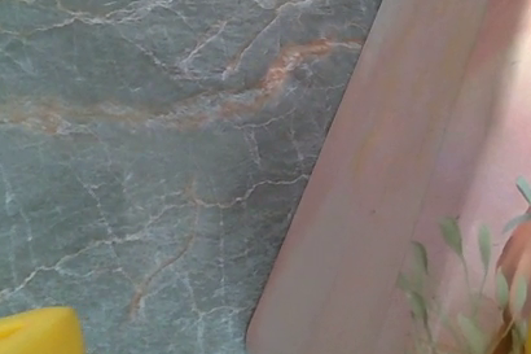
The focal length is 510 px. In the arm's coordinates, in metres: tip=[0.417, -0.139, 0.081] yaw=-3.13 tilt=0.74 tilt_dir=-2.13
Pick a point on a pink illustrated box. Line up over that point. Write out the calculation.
Pink illustrated box: pixel (517, 158)
Where the gripper would land: (204, 289)
Error right in the image ~ 0.038 m
Error up in the image ~ 0.032 m
Image right, in the arm's axes = (cos(yaw), sin(yaw)) = (cos(-3.13), sin(-3.13)) = (-1.000, -0.012)
Image up, in the arm's axes = (-sin(yaw), cos(yaw)) = (0.012, -1.000)
Move = error right * image right + error up * image up = 0.038 * (-1.000, -0.012) + 0.032 * (0.012, -1.000) = (-0.038, -0.032) m
New position = tip + move = (0.417, -0.139) + (-0.038, -0.032) = (0.379, -0.171) m
Distance to move = sqrt((-0.038)**2 + (-0.032)**2) = 0.050 m
Lined up already (within 0.02 m)? 0.050 >= 0.02, so no
